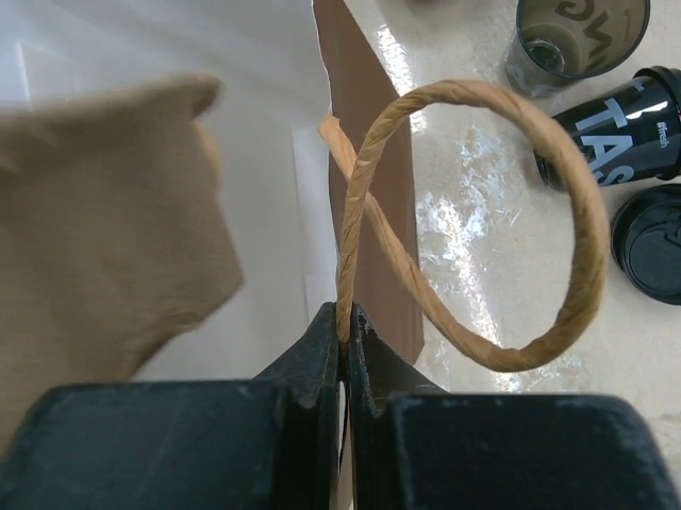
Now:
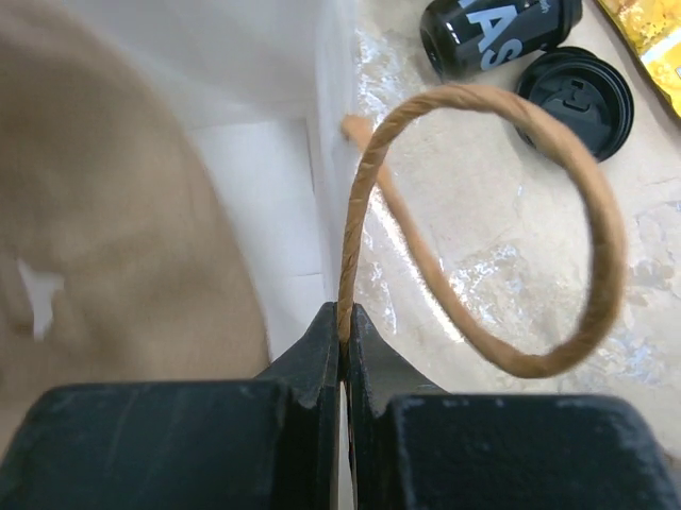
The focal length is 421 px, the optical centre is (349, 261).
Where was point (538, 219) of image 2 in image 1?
[612, 338]
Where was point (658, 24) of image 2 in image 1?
out of view
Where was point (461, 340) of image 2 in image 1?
hidden
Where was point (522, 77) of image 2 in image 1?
[629, 200]
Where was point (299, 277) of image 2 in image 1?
hidden
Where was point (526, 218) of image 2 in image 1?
[599, 334]
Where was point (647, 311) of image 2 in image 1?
out of view
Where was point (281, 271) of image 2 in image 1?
hidden
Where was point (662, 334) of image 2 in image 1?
out of view
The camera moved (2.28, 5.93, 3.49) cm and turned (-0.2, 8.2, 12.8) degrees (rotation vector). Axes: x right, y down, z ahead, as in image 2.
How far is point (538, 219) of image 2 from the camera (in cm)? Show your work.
In image 1: (612, 338)
Lens distortion: small
Corrected for the turn = (612, 338) rotated by (0.2, -8.2, -12.8) degrees = (544, 282)
Parallax in y = 282 - 219 = 63 px
Pixels from centre = 282 - 261 = 21 px
Depth = (focal length × move down - pixels from centre × move ahead) / parallax = (421 × 5.93 - 21 × 3.49) / 63 = (2496.53 - 73.29) / 63 = 2423.24 / 63 = 38.5 cm
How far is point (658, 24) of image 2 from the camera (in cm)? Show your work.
In image 1: out of view, so can't triangulate
Estimated depth ≈ 35.8 cm
